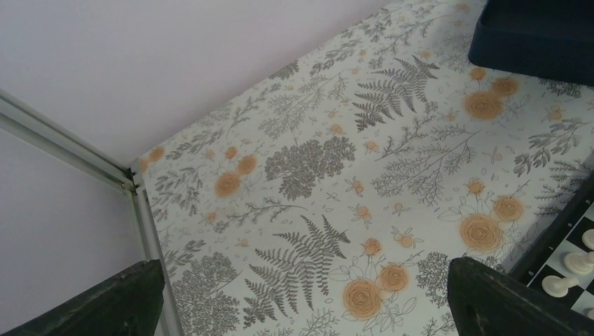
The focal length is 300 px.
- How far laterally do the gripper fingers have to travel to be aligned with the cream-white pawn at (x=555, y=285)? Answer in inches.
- 8.8 in to the right
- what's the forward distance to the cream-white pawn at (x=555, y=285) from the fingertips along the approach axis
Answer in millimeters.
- About 128 mm
